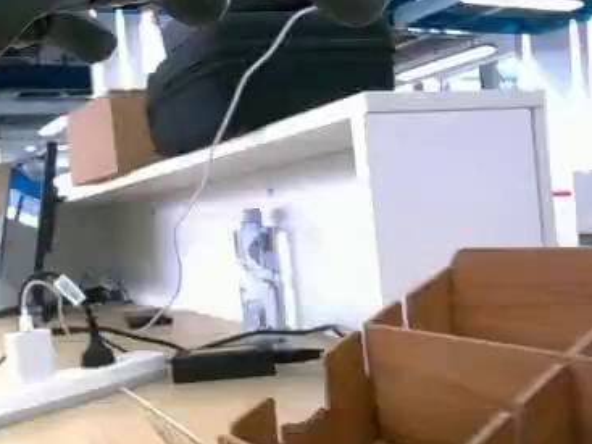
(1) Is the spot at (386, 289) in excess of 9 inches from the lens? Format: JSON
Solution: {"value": true}
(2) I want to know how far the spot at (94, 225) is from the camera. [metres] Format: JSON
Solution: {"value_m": 1.579}
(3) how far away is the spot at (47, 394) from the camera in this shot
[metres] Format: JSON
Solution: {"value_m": 0.608}
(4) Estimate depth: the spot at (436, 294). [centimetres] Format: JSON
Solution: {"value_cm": 32.2}
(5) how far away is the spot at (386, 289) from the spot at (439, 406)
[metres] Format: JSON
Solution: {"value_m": 0.264}
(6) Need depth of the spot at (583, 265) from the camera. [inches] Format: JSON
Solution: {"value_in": 10.6}
